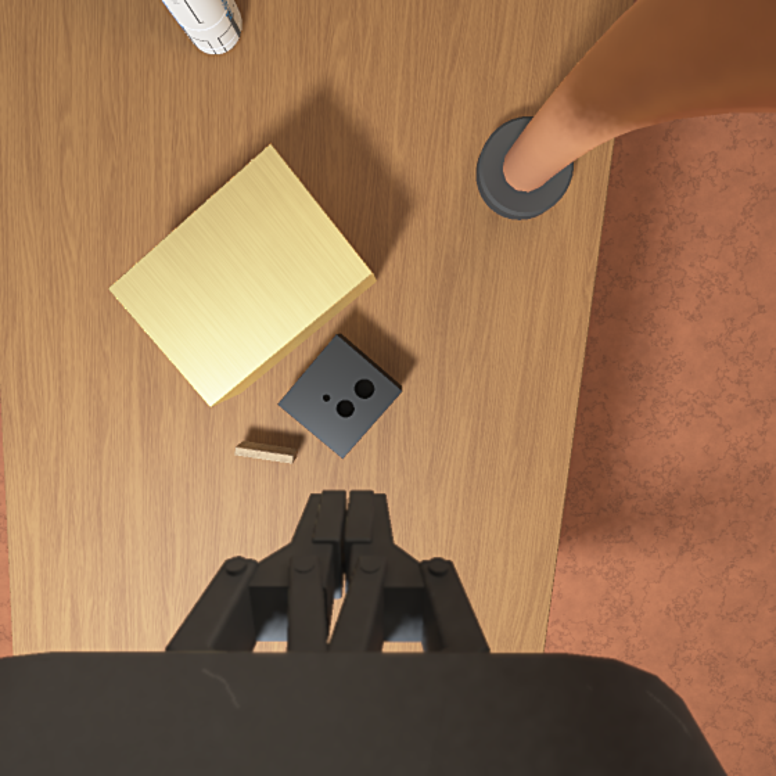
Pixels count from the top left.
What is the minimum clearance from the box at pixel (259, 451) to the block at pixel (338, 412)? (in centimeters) 3.4
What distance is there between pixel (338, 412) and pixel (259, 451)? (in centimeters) 9.3
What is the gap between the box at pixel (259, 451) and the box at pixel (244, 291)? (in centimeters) 5.2
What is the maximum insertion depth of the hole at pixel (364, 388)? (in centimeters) 3.5
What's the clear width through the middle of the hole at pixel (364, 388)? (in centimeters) 2.0
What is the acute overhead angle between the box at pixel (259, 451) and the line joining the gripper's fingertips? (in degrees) 8
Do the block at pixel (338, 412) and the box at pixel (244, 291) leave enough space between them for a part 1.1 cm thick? yes
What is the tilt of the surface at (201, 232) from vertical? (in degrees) 90
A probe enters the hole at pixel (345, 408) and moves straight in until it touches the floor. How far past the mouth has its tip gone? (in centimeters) 3.1
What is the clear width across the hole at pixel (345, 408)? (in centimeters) 1.8
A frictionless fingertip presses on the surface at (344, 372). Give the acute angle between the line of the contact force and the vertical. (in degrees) 0
